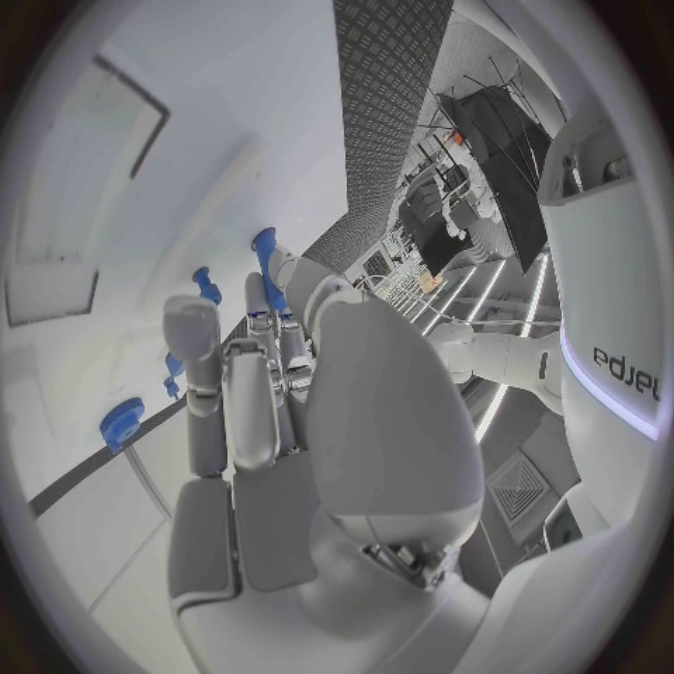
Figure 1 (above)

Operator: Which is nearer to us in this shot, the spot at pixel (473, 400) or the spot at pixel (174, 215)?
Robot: The spot at pixel (174, 215)
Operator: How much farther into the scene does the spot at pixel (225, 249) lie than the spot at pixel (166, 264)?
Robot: 1.3 inches
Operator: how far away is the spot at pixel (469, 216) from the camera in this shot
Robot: 70.9 inches
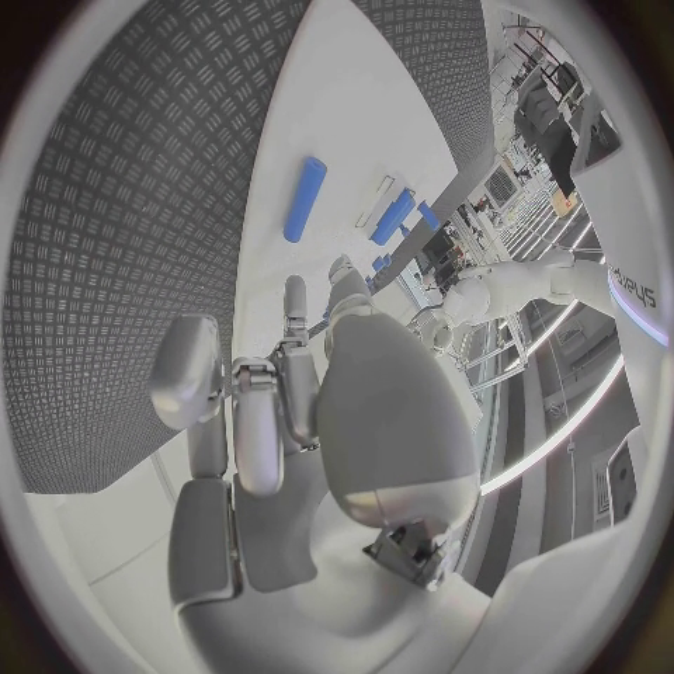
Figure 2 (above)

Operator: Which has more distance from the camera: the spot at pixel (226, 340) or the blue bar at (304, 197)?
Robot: The spot at pixel (226, 340)
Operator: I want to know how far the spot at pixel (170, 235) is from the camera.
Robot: 3.1 inches
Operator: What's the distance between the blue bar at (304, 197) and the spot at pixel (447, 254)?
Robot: 72.5 inches
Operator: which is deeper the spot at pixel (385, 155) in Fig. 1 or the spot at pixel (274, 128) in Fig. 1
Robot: The spot at pixel (385, 155) in Fig. 1
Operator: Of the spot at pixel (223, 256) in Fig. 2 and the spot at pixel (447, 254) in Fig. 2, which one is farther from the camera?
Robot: The spot at pixel (447, 254) in Fig. 2
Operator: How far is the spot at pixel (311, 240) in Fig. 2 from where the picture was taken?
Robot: 6.8 inches
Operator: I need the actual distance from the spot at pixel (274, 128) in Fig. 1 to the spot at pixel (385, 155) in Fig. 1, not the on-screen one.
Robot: 5.4 inches
